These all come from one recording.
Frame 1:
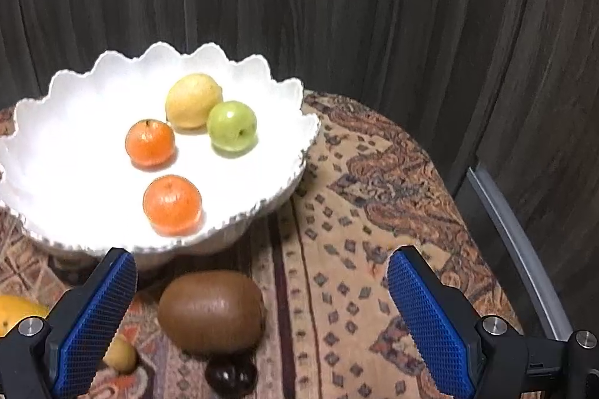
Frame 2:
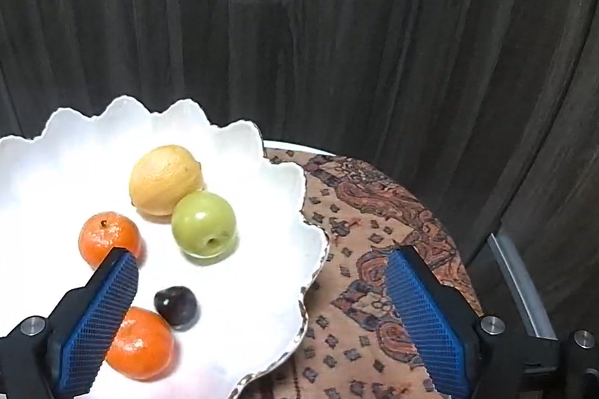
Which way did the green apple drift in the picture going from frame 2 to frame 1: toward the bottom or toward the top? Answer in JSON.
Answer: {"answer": "toward the top"}
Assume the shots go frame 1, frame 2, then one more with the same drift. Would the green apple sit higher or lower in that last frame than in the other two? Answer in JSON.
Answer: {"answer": "lower"}
